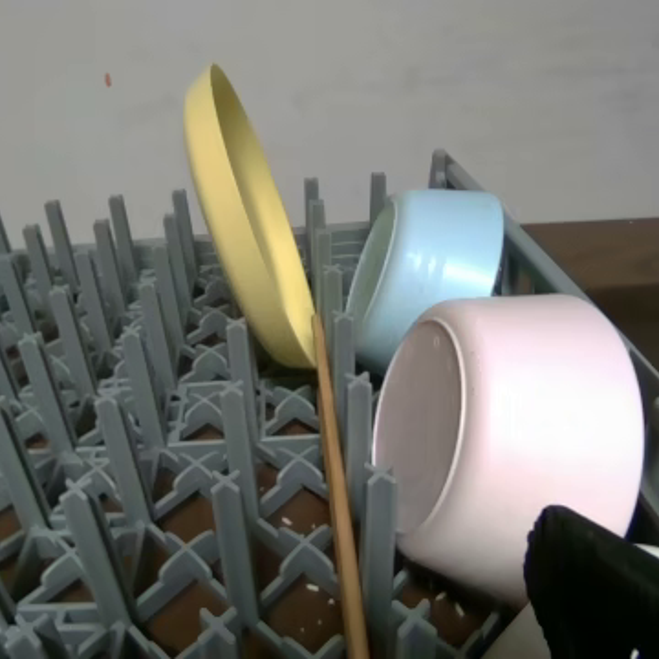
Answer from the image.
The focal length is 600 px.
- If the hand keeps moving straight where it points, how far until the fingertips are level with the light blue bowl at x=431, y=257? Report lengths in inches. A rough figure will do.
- 8 in
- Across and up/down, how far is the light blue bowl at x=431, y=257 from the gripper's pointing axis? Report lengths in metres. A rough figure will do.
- right 0.09 m and down 0.02 m
